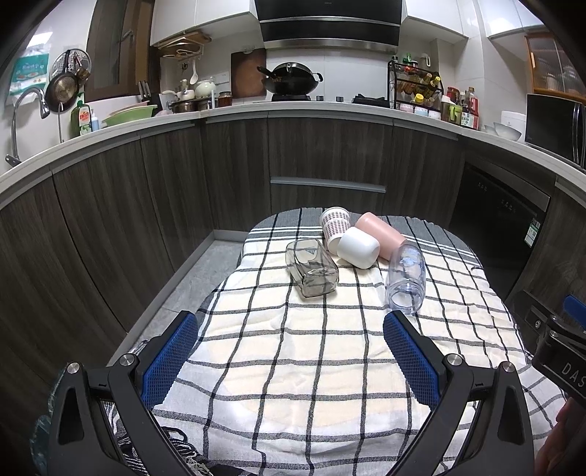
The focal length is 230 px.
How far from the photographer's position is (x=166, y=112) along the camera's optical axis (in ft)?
3.700

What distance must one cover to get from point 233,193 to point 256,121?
43.2 cm

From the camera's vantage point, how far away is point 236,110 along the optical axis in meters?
0.930

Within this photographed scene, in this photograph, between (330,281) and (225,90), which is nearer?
(330,281)

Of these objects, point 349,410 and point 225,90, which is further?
point 225,90

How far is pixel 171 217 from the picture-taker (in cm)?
94.0

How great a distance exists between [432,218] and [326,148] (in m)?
0.683

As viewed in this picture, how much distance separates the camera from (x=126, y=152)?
594 millimetres

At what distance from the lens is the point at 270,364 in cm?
26.1

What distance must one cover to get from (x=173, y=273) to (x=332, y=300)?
0.914 meters

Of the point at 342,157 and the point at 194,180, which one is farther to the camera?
the point at 194,180

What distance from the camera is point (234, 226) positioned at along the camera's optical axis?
1335mm

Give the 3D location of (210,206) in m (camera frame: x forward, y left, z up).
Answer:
(1.288, 0.487, 0.253)

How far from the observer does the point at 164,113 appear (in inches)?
43.83

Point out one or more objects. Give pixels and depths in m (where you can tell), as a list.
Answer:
- clear blue-flowered cup (405, 279)
- patterned paper cup (335, 227): 0.456 m
- wok (290, 78): 0.954 m
- floor (190, 278): 1.126 m
- checked cloth (293, 366): 0.258 m
- smoky square glass cup (311, 270)

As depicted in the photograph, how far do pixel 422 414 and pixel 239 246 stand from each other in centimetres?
130.1

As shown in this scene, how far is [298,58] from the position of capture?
45.65 inches

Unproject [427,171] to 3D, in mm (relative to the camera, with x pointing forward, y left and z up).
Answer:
(922, -684, 383)
